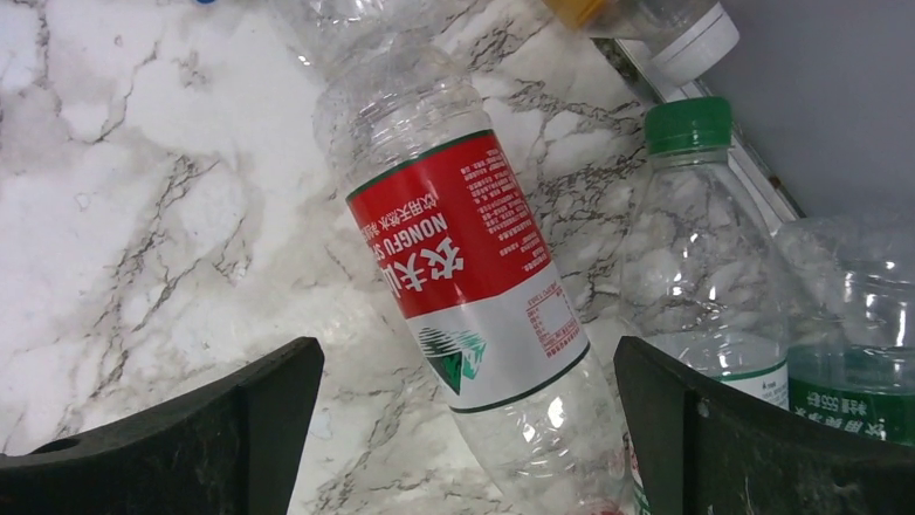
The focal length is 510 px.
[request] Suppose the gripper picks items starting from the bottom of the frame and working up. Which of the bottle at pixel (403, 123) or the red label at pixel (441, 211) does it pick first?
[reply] the red label
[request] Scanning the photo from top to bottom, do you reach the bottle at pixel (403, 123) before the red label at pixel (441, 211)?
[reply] yes
